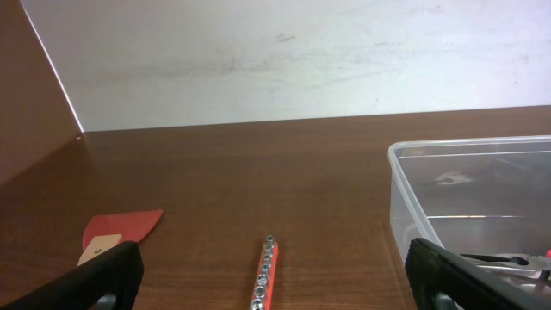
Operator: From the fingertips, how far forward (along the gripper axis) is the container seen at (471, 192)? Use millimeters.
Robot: 196 mm
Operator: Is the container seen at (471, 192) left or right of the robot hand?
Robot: Right
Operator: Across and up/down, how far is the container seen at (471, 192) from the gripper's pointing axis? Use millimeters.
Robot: Right: 223 mm, down: 105 mm
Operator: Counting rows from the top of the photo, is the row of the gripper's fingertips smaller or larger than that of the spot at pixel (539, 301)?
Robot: Smaller
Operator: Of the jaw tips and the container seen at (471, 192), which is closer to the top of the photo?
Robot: The container seen at (471, 192)
